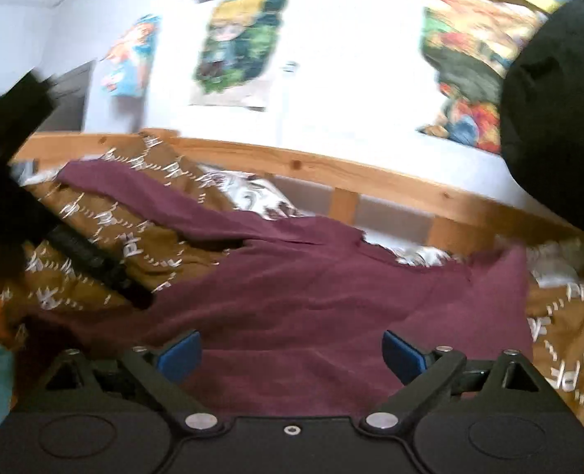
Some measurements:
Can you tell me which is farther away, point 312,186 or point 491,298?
point 312,186
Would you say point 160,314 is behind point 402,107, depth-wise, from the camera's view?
nope
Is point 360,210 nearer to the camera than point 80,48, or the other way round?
point 360,210
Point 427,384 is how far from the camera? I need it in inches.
2.6
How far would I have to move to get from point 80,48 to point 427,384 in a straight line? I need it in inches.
69.9
